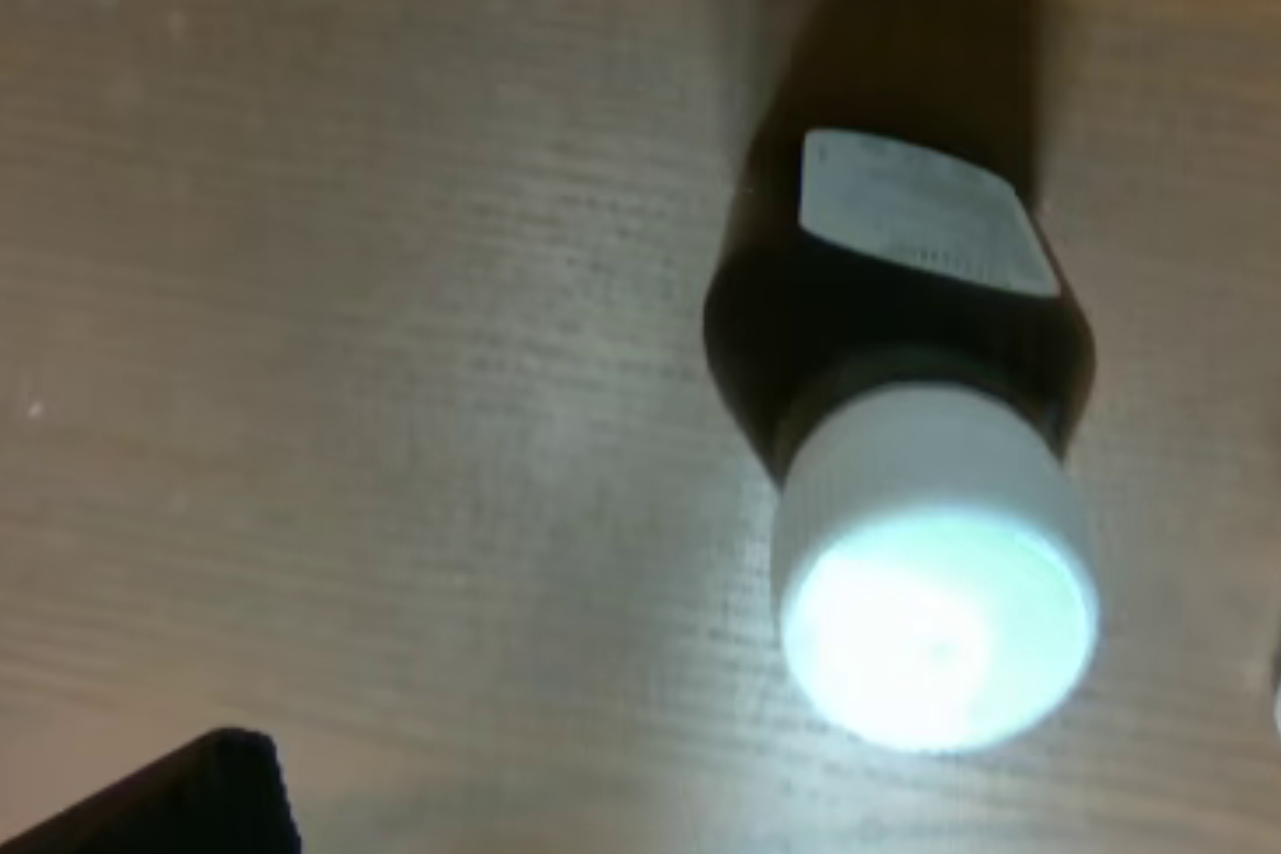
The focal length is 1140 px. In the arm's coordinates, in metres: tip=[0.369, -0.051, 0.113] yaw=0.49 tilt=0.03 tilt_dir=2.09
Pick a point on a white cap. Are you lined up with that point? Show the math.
White cap: pixel (936, 582)
Where the gripper would land: (789, 693)
Error right in the image ≈ 0.013 m
Error up in the image ≈ 0.012 m
Image right, in the arm's axes = (cos(yaw), sin(yaw)) = (cos(0.49), sin(0.49)) = (0.882, 0.471)
Image up, in the arm's axes = (-sin(yaw), cos(yaw)) = (-0.471, 0.882)
Move = error right · image right + error up · image up = 0.013 · (0.882, 0.471) + 0.012 · (-0.471, 0.882) = (0.006, 0.017) m
Target = tip + move = (0.369, -0.051) + (0.006, 0.017) = (0.375, -0.034) m
Length of the move = √(0.006² + 0.017²) = 0.018 m
Lined up (within 0.02 m)? 0.018 < 0.02, so yes
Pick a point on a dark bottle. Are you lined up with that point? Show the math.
Dark bottle: pixel (897, 327)
Where the gripper would land: (789, 693)
Error right in the image ≈ 0.011 m
Error up in the image ≈ 0.023 m
Image right, in the arm's axes = (cos(yaw), sin(yaw)) = (cos(0.49), sin(0.49)) = (0.882, 0.471)
Image up, in the arm's axes = (-sin(yaw), cos(yaw)) = (-0.471, 0.882)
Move = error right · image right + error up · image up = 0.011 · (0.882, 0.471) + 0.023 · (-0.471, 0.882) = (-0.001, 0.025) m
Target = tip + move = (0.369, -0.051) + (-0.001, 0.025) = (0.368, -0.026) m
Length of the move = √((-0.001)² + 0.025²) = 0.025 m
Lined up (within 0.02 m)? 0.025 ≥ 0.02, so no
